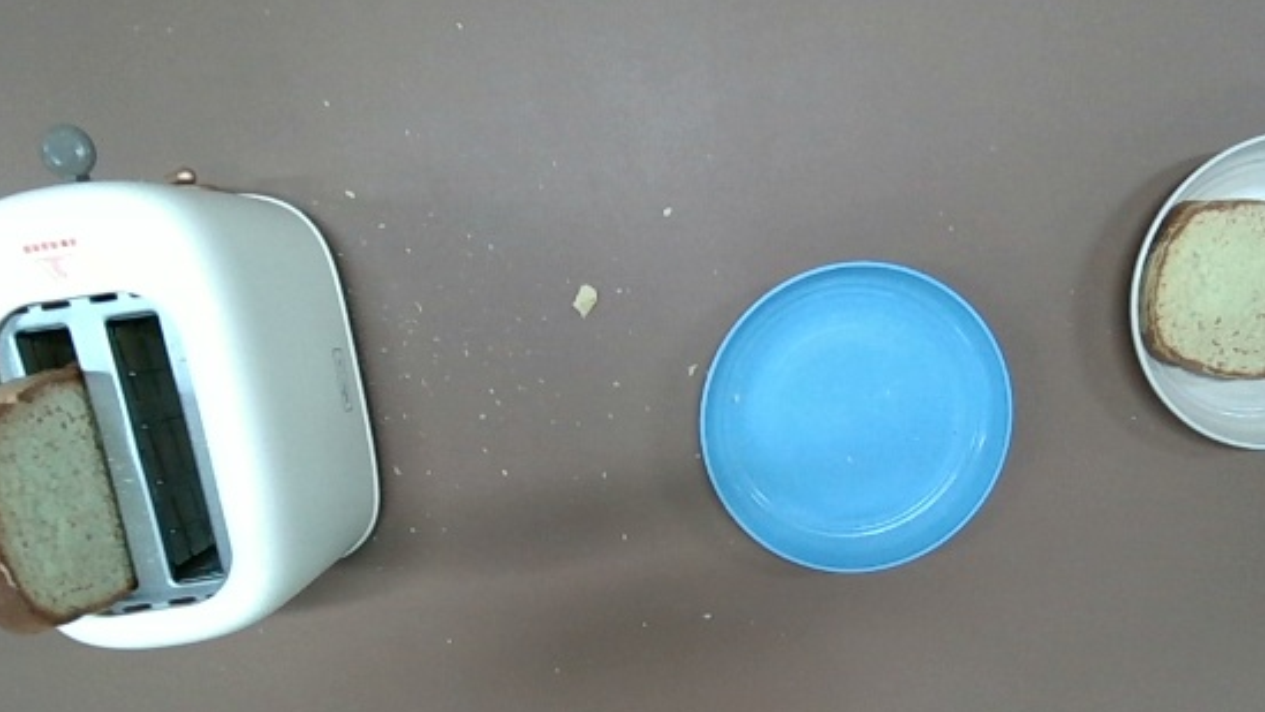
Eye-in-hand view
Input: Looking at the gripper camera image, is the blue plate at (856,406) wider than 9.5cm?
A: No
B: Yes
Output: B: Yes
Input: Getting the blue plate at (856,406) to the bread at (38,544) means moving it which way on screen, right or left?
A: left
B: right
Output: A: left
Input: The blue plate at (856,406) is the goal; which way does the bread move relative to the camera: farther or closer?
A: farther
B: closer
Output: A: farther
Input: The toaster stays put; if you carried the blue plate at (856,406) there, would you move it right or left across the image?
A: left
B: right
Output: A: left
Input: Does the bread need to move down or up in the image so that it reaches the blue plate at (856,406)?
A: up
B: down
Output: A: up
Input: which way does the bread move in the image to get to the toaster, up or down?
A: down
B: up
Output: B: up
